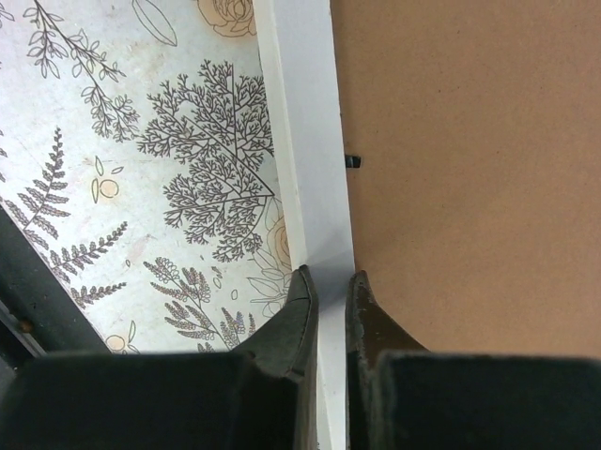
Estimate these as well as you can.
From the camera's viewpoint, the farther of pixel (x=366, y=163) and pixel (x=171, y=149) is pixel (x=171, y=149).
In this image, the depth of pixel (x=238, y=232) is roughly 190 mm.
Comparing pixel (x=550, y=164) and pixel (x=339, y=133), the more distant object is pixel (x=550, y=164).
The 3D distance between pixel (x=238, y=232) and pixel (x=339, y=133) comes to 78 mm.
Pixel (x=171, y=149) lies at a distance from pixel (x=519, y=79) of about 144 mm.
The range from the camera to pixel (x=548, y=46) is 153 mm.
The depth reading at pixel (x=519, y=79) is 154 mm.
